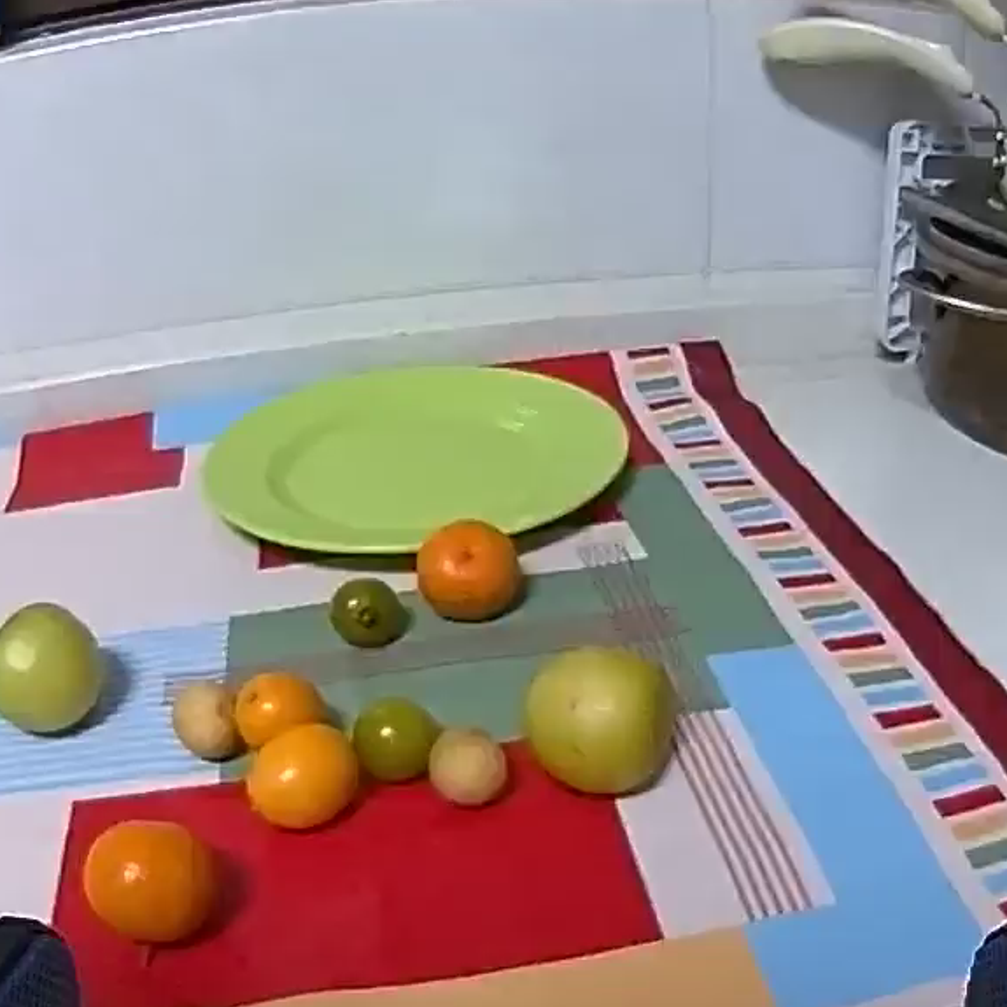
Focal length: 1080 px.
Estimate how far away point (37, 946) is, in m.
0.094
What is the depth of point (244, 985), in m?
0.294
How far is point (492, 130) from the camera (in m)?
0.607
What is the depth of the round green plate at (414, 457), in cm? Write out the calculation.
Physical size ≈ 22.2 cm
Edge pixels: (203, 468), (626, 453)
Size in the image = √((626 − 203)² + (468 − 453)²) = 423 px
Distance from the camera = focal length × physical size / size in the image = 1080 × 22.2 / 423 = 56.7 cm
